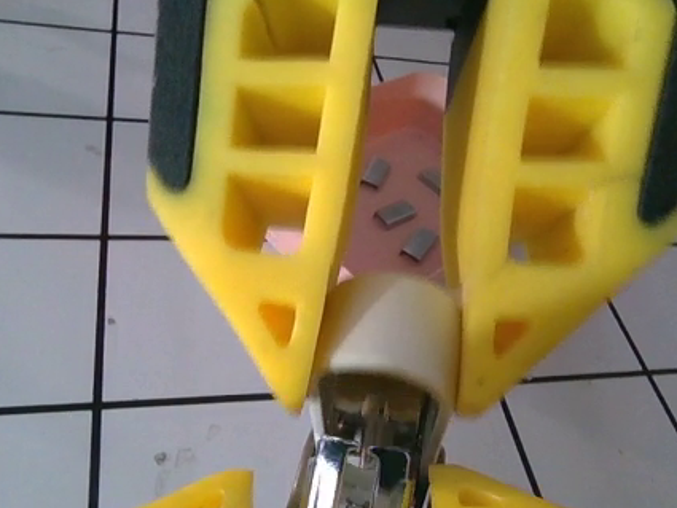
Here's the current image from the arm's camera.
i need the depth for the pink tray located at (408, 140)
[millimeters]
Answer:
451 mm
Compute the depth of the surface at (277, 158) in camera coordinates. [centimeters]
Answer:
8.0 cm
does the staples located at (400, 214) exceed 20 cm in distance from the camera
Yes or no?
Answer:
yes
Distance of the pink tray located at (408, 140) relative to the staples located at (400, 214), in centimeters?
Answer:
8.0 cm
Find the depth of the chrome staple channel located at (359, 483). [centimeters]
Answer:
8.4 cm
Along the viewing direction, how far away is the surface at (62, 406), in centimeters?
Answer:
27.0 cm
